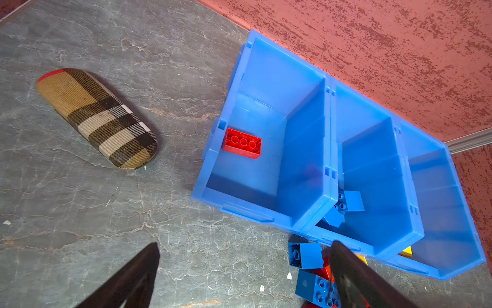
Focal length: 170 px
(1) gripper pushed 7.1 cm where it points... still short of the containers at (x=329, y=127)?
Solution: yes
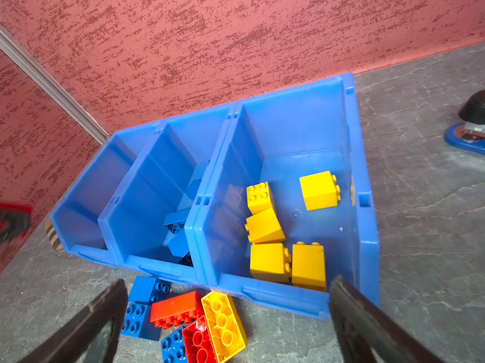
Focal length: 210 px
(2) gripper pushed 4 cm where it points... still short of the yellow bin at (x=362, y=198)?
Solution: yes
